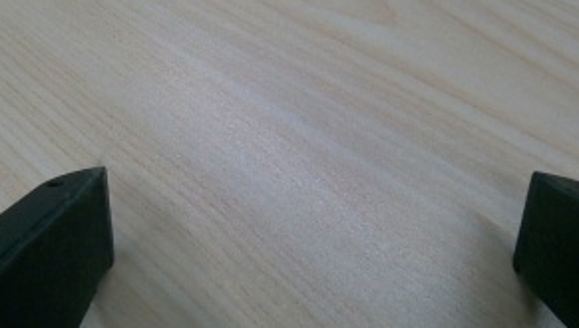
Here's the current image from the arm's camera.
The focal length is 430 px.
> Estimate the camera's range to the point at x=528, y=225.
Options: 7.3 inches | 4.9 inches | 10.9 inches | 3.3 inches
3.3 inches
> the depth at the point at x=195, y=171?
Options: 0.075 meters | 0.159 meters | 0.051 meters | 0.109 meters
0.109 meters
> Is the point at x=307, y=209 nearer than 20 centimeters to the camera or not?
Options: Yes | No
Yes
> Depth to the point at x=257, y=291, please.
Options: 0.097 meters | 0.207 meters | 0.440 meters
0.097 meters
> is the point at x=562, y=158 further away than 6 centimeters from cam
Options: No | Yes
Yes
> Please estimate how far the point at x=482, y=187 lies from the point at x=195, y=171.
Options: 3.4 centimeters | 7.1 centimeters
7.1 centimeters
